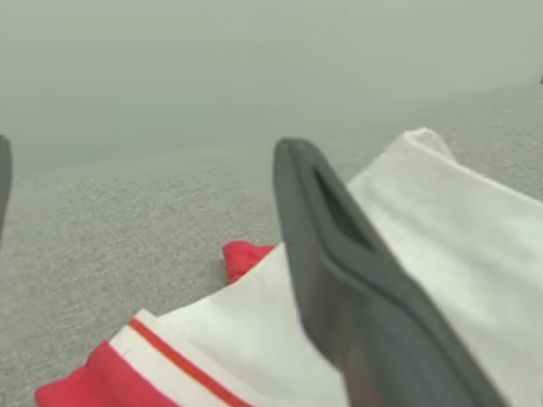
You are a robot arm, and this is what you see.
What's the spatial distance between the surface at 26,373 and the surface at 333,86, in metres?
0.701 metres
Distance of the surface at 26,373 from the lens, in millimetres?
242 millimetres
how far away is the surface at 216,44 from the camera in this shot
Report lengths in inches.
28.9 inches
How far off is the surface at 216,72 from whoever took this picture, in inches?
29.8 inches
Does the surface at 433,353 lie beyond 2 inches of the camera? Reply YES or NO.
YES
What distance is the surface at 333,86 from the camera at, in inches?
34.9 inches
